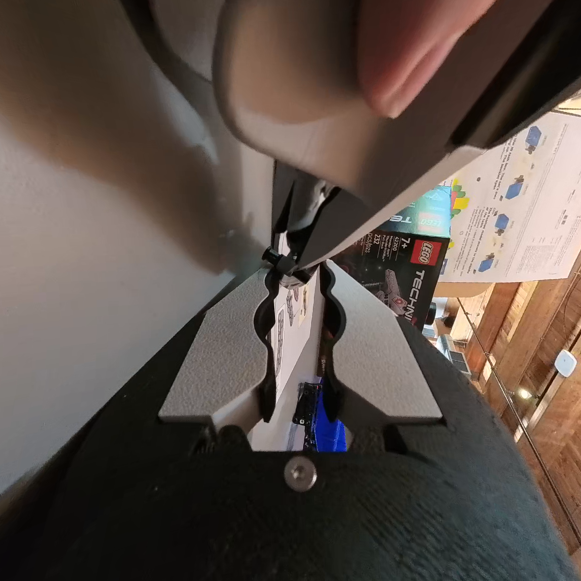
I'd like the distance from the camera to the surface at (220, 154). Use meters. 0.094 m
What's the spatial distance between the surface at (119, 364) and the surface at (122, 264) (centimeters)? 2.6 cm
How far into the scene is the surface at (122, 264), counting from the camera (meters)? 0.066 m
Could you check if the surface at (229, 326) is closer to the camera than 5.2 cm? no
